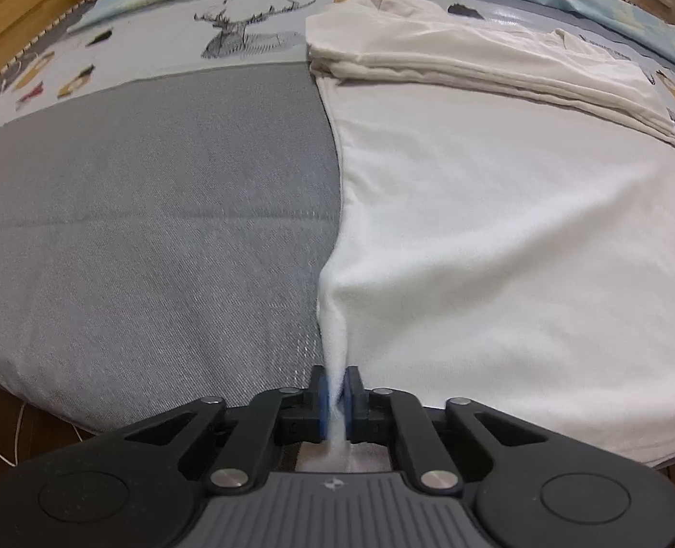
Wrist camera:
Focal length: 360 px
[INFO] sensor-to-bed at (131, 217) distance: 9 inches
[INFO] distance camera to the surface at (496, 109): 11 inches
[INFO] the white shirt at (515, 255) distance from the bed at (131, 217): 10 inches
[INFO] Euclidean the surface at (136, 322)–the surface at (147, 66): 14 inches
[INFO] sensor-to-white shirt at (515, 255) distance: 8 inches
[INFO] the surface at (164, 20) camera distance: 17 inches
